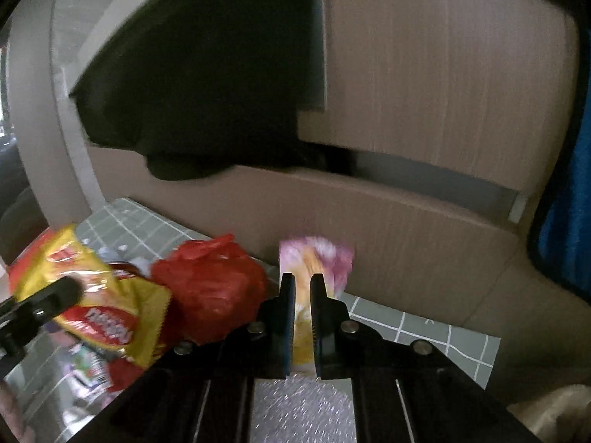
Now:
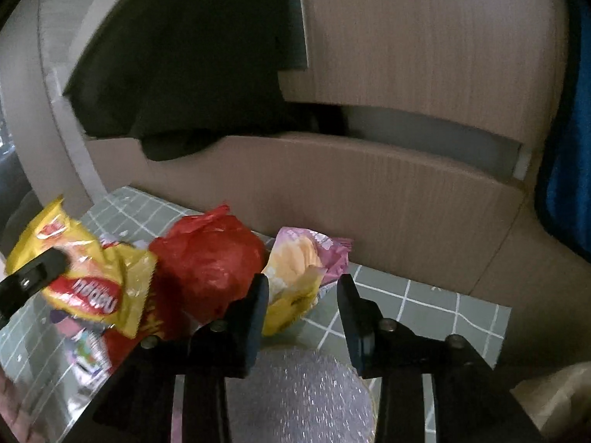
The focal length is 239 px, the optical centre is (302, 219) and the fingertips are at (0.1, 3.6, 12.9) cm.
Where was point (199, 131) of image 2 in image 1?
[208, 158]
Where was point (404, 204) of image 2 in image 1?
[404, 244]
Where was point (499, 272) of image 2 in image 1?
[491, 306]
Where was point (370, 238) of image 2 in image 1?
[368, 273]
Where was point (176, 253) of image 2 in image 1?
[181, 279]
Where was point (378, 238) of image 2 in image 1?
[376, 273]
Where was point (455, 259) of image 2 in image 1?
[449, 295]
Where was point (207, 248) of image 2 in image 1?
[213, 277]
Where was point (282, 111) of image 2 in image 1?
[294, 148]
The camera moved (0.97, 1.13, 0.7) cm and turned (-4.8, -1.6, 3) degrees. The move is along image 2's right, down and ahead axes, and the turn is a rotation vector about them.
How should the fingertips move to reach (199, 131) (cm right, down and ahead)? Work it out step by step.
In image 1: (208, 158)
Lens distortion: too large to triangulate
Depth ~ 19.5 cm
Right of the camera ~ -9.5 cm
Down from the camera ~ -8.1 cm
From the fingertips = (right, down, depth) - fingertips = (-9.5, -8.1, 19.5) - (0.1, 3.6, 12.9) = (-9.6, -11.7, 6.6) cm
Between the fingers? no
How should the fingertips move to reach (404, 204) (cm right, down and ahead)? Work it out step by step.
In image 1: (404, 244)
Lens distortion: too large to triangulate
Depth ~ 15.4 cm
Right of the camera ~ 7.1 cm
Down from the camera ~ -1.0 cm
From the fingertips = (right, down, depth) - fingertips = (7.1, -1.0, 15.4) - (0.1, 3.6, 12.9) = (7.0, -4.6, 2.5) cm
Between the fingers? no
